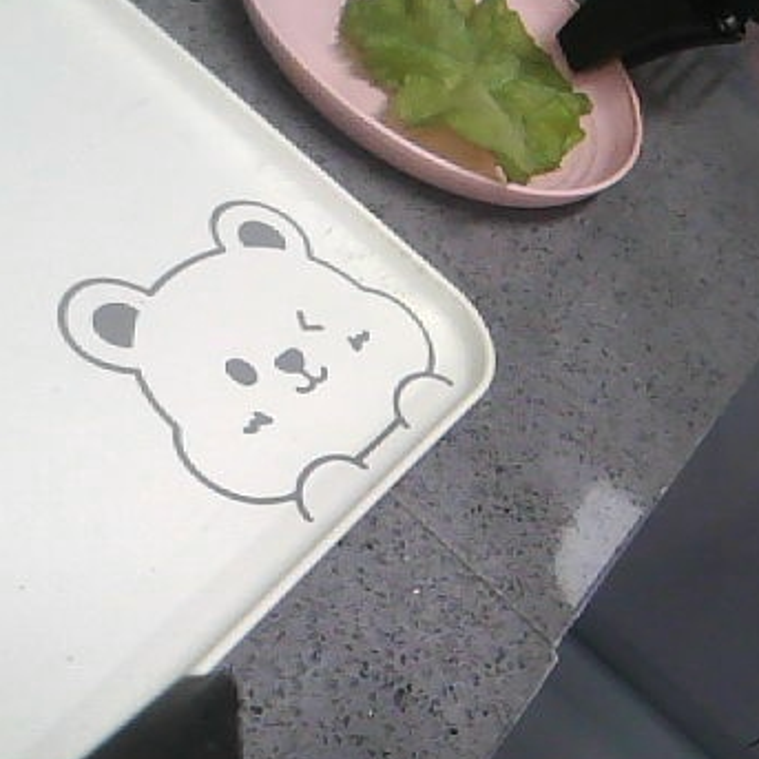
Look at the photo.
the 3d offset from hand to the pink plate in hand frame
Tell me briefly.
Estimate: 9.5 cm to the left, 7.7 cm up and 39.8 cm forward.
